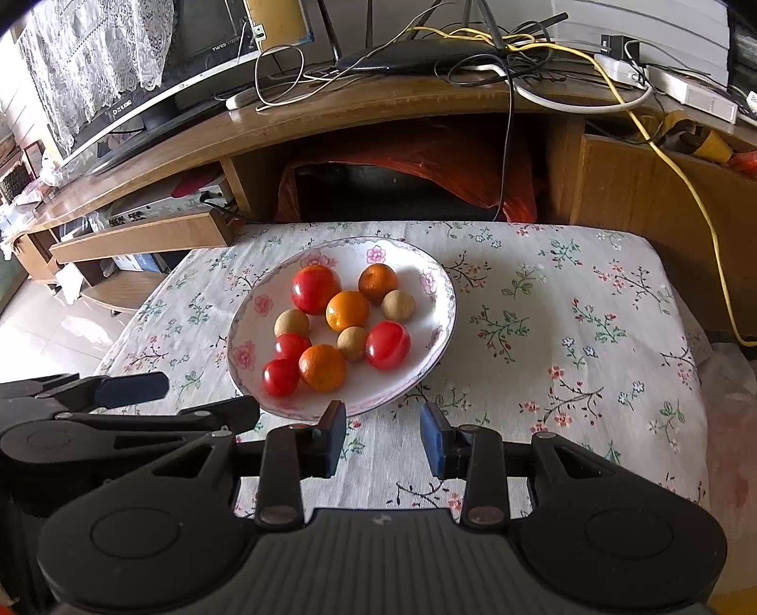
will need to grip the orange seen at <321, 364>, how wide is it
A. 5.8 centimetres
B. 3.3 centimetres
B. 3.3 centimetres

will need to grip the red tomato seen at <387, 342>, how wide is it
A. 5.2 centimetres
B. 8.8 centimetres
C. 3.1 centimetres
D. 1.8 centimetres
C. 3.1 centimetres

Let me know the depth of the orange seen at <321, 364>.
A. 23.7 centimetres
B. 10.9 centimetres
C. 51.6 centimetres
A. 23.7 centimetres

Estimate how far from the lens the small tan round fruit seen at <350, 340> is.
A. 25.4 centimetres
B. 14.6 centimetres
A. 25.4 centimetres

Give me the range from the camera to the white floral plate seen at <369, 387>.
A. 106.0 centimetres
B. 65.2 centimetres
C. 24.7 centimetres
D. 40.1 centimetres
C. 24.7 centimetres

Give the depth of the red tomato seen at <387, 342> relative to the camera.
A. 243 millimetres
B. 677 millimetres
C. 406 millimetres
A. 243 millimetres

